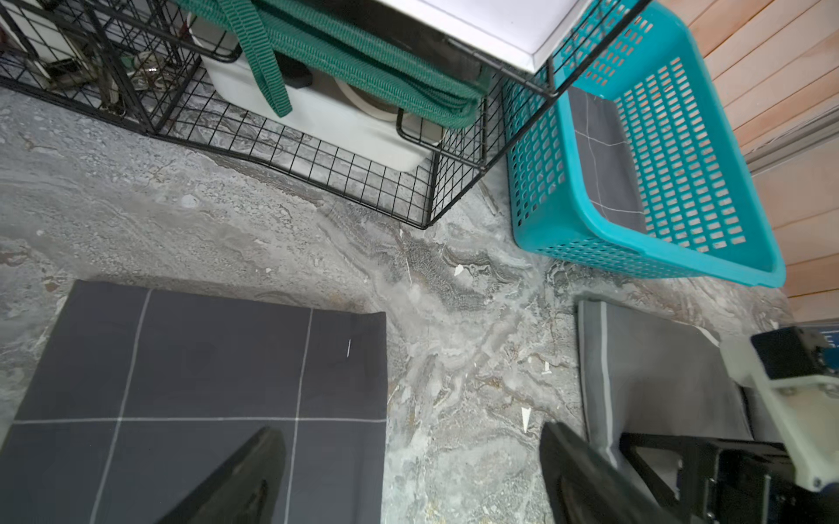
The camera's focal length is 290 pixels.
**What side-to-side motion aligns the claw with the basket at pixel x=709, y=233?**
317 mm right

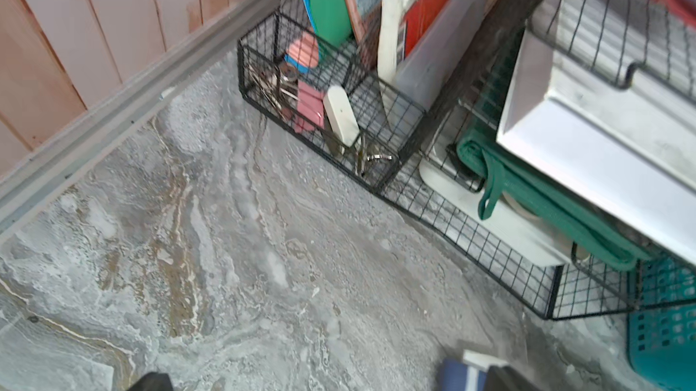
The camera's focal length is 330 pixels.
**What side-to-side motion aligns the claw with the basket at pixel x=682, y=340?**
312 mm right

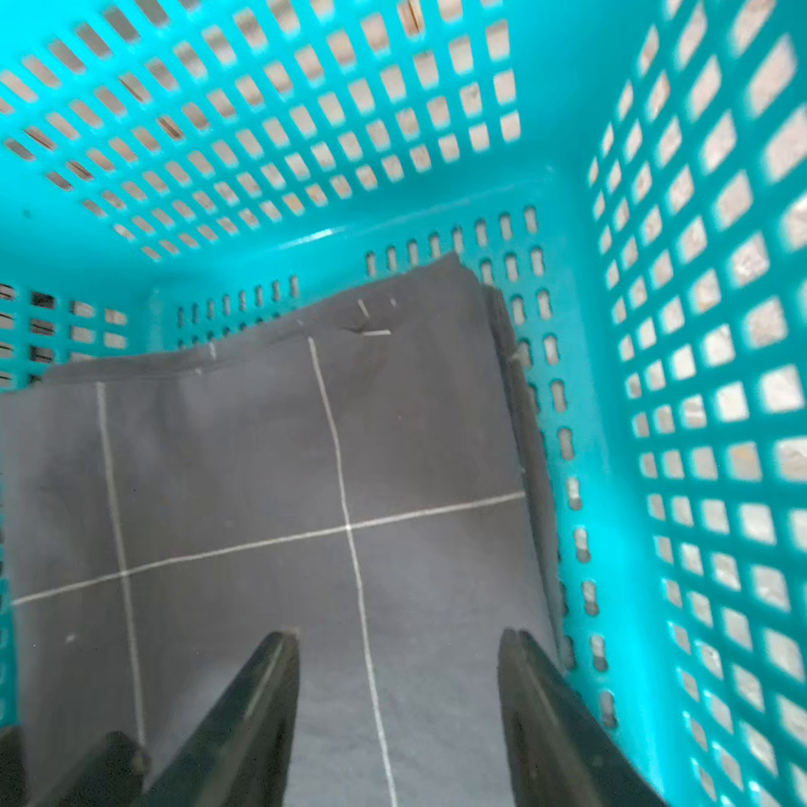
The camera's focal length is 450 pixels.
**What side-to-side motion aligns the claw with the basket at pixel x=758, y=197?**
66 mm right

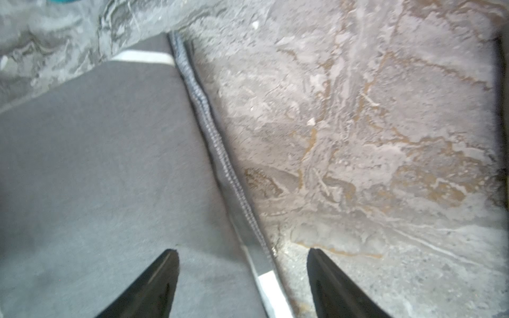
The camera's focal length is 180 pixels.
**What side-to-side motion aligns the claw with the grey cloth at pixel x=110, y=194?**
98 mm left

